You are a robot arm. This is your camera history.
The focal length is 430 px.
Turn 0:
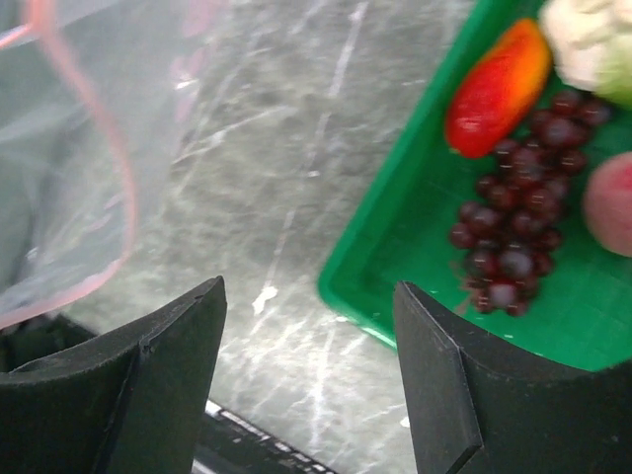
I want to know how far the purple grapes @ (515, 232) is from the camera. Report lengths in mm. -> The camera is 301 mm from the purple grapes @ (515, 232).
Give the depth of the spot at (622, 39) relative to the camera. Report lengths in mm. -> Close to 276 mm.
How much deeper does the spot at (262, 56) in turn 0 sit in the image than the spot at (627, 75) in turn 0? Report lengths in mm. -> Close to 167 mm.
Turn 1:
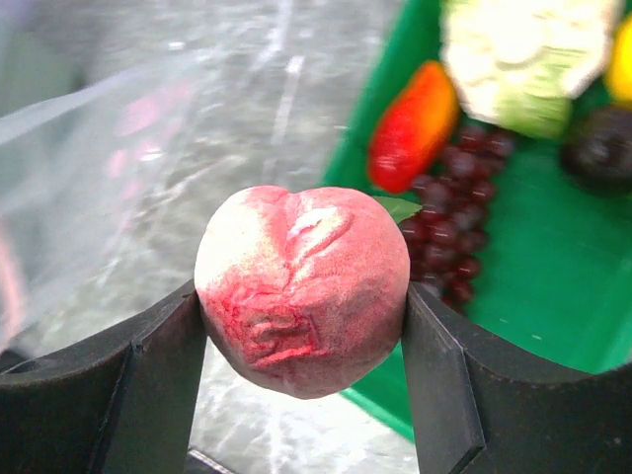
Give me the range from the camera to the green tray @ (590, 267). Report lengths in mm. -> Around 321 mm.
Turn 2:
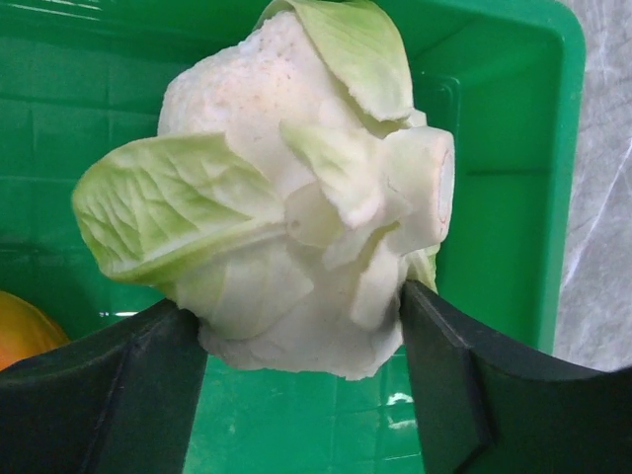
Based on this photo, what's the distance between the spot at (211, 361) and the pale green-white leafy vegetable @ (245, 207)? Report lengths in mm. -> They're about 114 mm apart.
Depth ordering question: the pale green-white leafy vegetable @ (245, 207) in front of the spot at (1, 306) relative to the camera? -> Yes
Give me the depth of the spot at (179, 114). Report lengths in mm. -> 109 mm.
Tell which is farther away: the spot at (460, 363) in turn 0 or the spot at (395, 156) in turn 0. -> the spot at (395, 156) in turn 0
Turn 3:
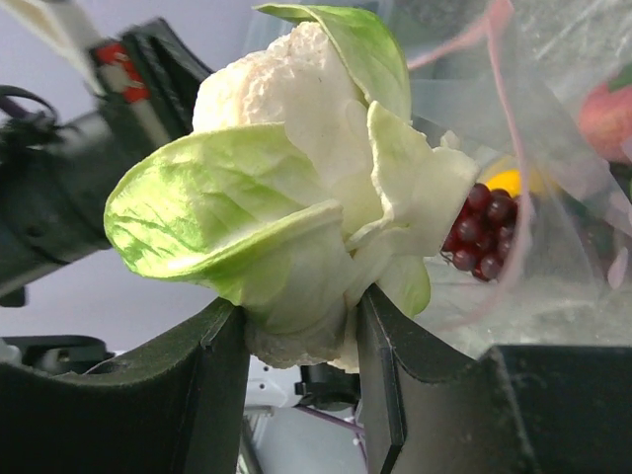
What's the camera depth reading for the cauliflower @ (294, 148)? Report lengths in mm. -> Around 111 mm.
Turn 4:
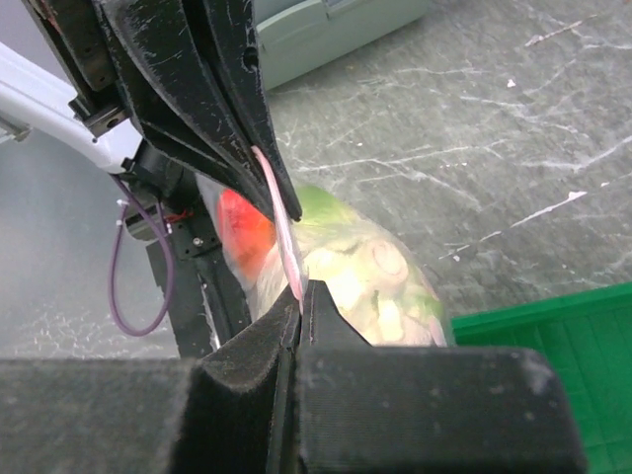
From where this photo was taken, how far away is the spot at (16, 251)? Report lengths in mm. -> Its depth is about 675 mm.
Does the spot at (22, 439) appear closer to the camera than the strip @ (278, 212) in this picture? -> Yes
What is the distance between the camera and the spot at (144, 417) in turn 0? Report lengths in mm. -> Around 85 mm.
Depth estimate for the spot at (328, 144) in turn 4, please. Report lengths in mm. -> Around 610 mm.
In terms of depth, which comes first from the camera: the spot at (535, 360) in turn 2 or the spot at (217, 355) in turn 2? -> The spot at (535, 360) in turn 2 is nearer the lens.
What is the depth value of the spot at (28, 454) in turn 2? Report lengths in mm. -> Looks like 59 mm.
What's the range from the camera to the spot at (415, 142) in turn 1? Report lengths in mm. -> I'd say 343 mm.
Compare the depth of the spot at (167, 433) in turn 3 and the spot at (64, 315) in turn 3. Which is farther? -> The more distant is the spot at (64, 315) in turn 3.
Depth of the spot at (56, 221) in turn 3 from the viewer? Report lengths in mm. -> Approximately 182 mm.
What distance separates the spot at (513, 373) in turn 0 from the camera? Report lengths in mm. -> Depth: 66 mm.
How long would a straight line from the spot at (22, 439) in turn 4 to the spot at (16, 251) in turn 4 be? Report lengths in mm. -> My estimate is 786 mm.
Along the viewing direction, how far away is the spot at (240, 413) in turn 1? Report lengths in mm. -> It's 435 mm away.
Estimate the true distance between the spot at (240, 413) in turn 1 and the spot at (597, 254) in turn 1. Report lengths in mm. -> Roughly 354 mm in a straight line.
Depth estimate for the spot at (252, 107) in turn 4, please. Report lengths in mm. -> About 173 mm from the camera.
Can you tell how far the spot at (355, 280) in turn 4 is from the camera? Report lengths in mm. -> Approximately 243 mm.
